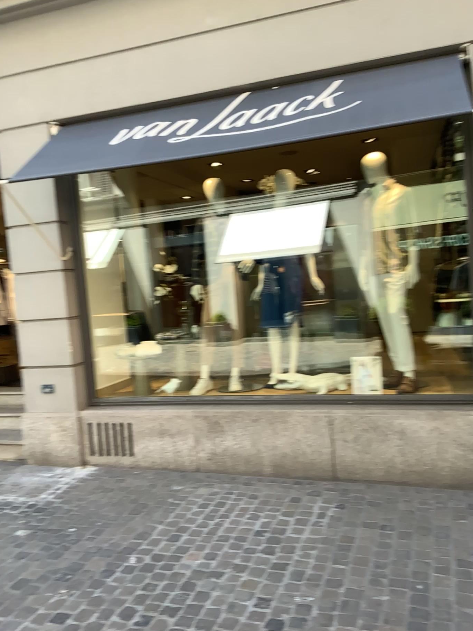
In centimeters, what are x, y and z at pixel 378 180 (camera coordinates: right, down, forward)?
(114, -108, 444)

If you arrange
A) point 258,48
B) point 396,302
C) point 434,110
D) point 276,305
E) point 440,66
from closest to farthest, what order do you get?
point 434,110
point 440,66
point 258,48
point 396,302
point 276,305

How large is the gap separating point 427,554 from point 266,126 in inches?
107

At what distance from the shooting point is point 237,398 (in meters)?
4.43

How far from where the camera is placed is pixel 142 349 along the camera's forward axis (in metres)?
4.92

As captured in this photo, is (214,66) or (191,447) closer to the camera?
(214,66)

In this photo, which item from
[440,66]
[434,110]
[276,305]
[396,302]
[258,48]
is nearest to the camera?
[434,110]

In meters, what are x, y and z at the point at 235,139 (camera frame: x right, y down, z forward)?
(-0.01, -1.15, 3.61)

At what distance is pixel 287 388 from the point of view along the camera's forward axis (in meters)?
4.51

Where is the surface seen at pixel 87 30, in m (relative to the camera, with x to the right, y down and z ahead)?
(-1.18, -2.26, 4.42)

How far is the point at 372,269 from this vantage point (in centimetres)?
442

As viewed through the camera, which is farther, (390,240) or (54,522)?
(390,240)

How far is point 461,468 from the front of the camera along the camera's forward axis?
150 inches

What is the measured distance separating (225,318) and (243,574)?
2.44 metres

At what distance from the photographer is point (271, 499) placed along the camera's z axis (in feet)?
12.4

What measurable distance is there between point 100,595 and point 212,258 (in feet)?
9.58

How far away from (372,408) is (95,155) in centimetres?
270

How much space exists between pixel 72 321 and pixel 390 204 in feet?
9.29

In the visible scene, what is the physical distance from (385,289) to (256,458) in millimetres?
1655

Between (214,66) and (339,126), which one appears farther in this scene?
(214,66)

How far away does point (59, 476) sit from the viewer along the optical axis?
4481 millimetres

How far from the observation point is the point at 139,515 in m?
3.69

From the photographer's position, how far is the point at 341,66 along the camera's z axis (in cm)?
382
